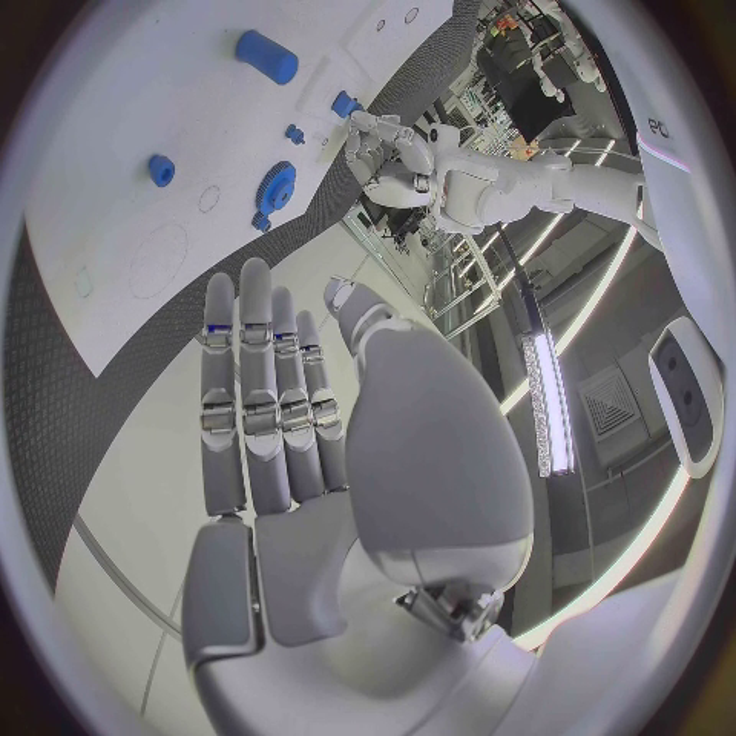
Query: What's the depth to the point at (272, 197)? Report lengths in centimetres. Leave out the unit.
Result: 20.9
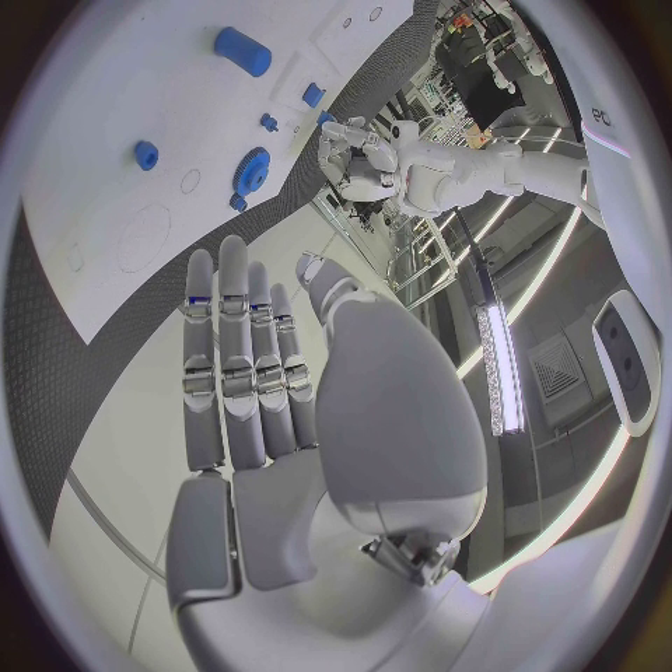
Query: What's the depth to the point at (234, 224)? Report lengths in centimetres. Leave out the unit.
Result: 31.2
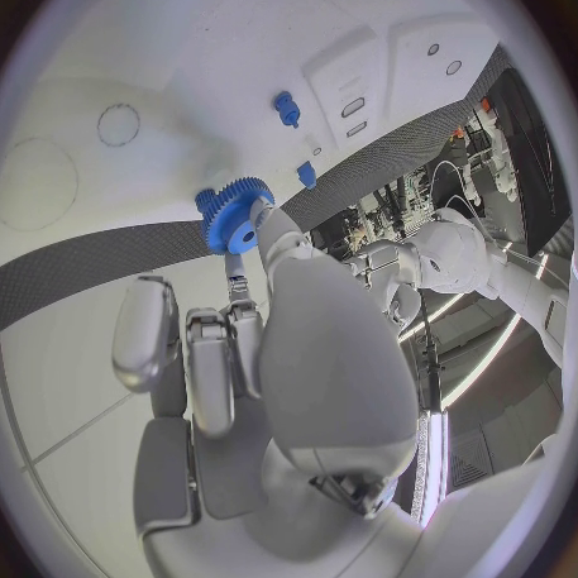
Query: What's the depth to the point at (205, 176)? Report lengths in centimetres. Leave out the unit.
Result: 13.2
